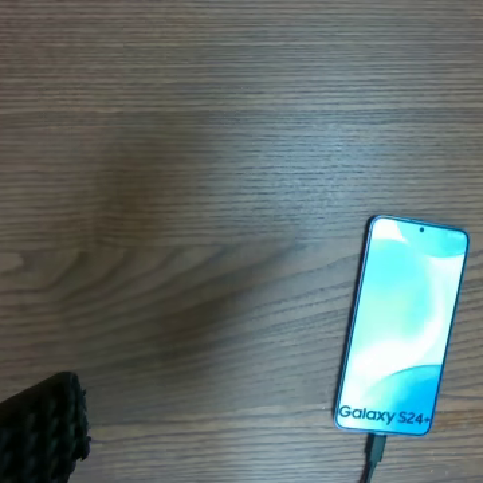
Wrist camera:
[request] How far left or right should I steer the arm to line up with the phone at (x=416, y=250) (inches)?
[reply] 3.4 in right.
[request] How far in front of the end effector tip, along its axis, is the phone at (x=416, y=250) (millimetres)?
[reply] 205 mm.
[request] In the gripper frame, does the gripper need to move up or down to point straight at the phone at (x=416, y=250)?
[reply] Down.
